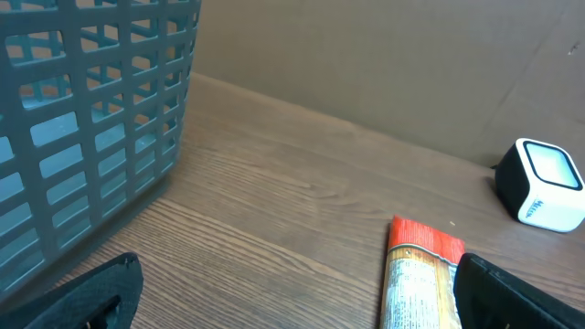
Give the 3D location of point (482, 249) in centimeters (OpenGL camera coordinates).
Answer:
(23.9, -10.7, -37.3)

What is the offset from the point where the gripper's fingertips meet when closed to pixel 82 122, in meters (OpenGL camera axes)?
(-0.127, 0.060, -0.084)

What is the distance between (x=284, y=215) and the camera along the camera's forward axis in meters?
0.354

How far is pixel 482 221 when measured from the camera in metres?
0.423

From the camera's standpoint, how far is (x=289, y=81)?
0.641m

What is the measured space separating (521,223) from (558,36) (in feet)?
0.969

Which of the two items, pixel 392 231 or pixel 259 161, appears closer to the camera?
pixel 392 231

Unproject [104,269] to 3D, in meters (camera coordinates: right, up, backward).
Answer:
(-0.052, -0.029, -0.081)

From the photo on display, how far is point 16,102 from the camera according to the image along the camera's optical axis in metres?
0.141

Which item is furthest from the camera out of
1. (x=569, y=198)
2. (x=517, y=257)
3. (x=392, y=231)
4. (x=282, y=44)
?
(x=282, y=44)

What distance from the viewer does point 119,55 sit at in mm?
185

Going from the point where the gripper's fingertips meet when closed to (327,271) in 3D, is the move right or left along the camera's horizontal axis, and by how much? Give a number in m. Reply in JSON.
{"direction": "right", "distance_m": 0.036}

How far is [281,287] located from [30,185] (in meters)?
0.202

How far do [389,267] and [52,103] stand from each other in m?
0.297

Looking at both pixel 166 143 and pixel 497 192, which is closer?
pixel 166 143

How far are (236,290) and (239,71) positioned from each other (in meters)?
0.525

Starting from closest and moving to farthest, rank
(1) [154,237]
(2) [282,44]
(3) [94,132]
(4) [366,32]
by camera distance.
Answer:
(3) [94,132] → (1) [154,237] → (4) [366,32] → (2) [282,44]

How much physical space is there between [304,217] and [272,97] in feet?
1.264

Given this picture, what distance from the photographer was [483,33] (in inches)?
19.06

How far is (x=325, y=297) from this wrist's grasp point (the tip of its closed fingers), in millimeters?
202

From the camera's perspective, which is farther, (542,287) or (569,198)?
(569,198)

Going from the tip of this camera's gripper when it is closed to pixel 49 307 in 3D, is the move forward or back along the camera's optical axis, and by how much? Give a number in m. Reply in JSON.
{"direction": "back", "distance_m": 0.032}

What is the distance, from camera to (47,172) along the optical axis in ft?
0.590

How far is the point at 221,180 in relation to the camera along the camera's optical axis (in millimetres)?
381

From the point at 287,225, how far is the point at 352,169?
0.174 metres

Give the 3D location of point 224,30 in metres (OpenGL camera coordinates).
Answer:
(-0.149, 0.291, -0.639)

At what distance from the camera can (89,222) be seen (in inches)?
8.98
